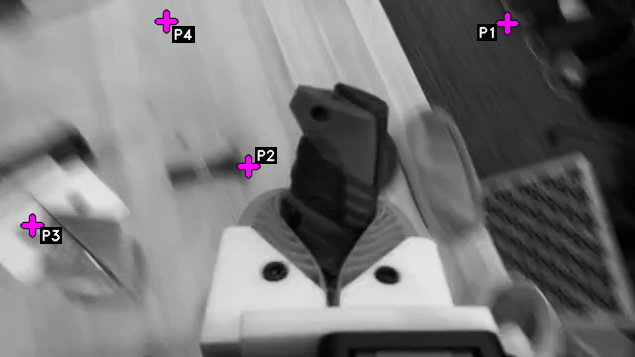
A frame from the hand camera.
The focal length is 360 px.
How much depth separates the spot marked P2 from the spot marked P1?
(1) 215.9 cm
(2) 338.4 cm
1

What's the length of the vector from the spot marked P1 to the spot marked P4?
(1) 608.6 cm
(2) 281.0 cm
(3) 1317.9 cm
2

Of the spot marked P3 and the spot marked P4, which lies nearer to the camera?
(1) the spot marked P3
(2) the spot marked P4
1

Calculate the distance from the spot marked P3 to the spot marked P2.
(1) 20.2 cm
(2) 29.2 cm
2

